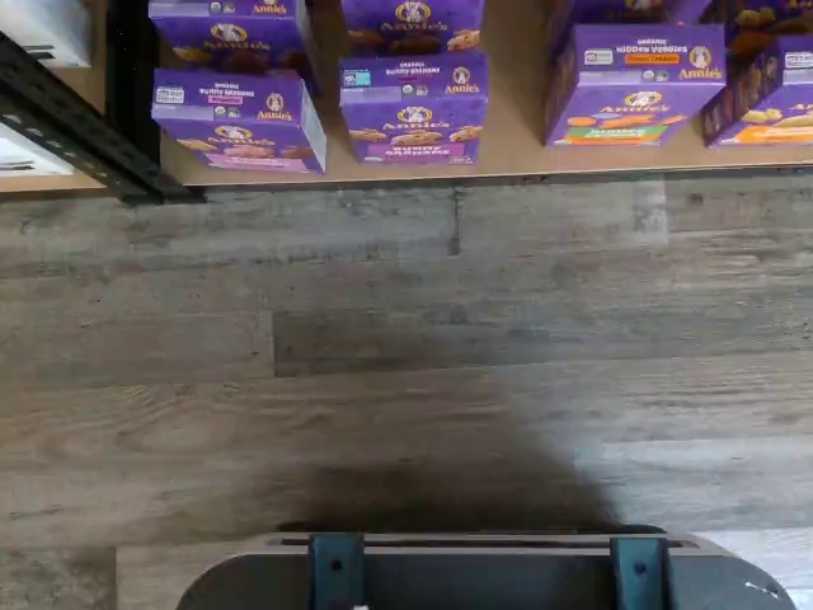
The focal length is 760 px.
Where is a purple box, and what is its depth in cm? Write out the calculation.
Pixel: (630, 83)
Edge pixels: (551, 85), (723, 85)
Size in pixels = 723 - 551 = 172 px
Physical size ≈ 17.1 cm
Distance from the camera = focal length × physical size / size in pixels = 760 × 17.1 / 172 = 75.6 cm
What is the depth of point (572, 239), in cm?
96.8
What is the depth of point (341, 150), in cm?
91.1
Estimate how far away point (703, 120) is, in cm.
90.4
